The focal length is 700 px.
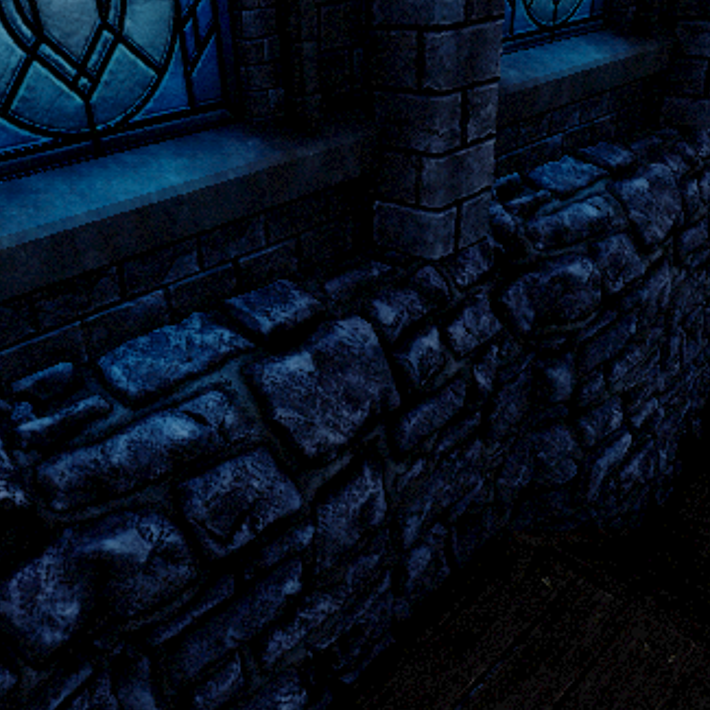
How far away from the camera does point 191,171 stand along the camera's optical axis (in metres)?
2.55

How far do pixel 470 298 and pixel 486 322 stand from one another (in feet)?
0.49

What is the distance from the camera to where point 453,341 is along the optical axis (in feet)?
11.6

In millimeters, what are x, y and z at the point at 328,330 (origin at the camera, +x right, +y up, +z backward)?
(-121, 97, -3017)

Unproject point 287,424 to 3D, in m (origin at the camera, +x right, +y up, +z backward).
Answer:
(-0.28, -0.28, -2.77)

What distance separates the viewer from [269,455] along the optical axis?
2.72m

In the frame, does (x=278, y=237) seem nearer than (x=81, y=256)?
No

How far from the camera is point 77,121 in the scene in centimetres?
236

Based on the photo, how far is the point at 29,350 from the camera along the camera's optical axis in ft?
7.91

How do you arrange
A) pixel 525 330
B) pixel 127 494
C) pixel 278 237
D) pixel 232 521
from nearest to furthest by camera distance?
1. pixel 127 494
2. pixel 232 521
3. pixel 278 237
4. pixel 525 330

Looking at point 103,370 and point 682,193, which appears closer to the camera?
point 103,370

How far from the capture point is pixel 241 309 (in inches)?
117

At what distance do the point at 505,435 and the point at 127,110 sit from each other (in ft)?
9.05

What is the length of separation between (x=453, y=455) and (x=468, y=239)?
111 cm

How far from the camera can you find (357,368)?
298cm

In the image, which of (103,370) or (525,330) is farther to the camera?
(525,330)

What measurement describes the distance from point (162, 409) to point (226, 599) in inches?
29.8

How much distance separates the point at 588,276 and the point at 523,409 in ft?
2.79

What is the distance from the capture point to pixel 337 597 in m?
3.14

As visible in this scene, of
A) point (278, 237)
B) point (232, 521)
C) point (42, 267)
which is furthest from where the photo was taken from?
point (278, 237)

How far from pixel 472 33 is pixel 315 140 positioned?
77 cm

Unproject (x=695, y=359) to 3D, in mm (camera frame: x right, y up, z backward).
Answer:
(2836, -54, -6118)

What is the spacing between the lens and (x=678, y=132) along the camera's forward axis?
5.54 m
